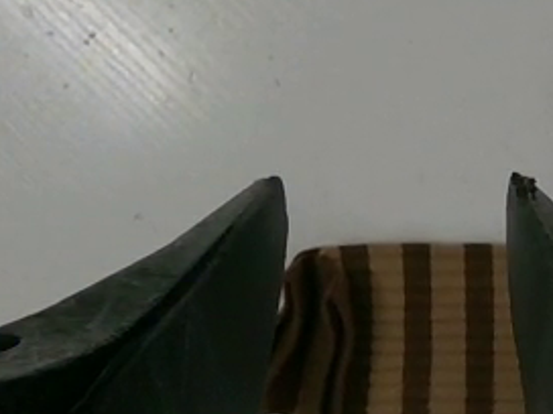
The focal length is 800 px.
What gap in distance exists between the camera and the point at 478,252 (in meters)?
0.312

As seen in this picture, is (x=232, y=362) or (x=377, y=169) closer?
(x=232, y=362)

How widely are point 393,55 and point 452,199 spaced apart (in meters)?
0.062

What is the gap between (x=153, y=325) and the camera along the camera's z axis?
3.50 inches

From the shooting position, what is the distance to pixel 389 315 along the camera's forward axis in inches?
12.65

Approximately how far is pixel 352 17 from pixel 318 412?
155mm

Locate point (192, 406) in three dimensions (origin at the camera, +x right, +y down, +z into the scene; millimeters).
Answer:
(-9, 23, 99)

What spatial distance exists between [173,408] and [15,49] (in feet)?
0.907

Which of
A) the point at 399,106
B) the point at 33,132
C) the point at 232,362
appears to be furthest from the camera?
the point at 33,132

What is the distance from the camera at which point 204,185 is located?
0.334 meters

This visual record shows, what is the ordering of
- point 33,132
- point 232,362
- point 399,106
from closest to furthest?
1. point 232,362
2. point 399,106
3. point 33,132

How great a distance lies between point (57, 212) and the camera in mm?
349

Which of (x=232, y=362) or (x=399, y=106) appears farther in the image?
(x=399, y=106)

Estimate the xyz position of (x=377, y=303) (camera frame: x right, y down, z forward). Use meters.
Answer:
(0.040, 0.038, 0.322)

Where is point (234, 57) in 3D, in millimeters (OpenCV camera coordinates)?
(-16, -59, 320)

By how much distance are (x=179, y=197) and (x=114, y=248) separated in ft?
0.115

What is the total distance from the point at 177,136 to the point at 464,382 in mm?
151

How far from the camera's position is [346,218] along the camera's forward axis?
325mm

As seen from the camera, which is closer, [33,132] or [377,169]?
[377,169]

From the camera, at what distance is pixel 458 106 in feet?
1.004

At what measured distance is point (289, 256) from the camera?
0.334m

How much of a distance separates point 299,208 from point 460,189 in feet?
0.213

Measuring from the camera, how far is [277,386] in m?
0.330
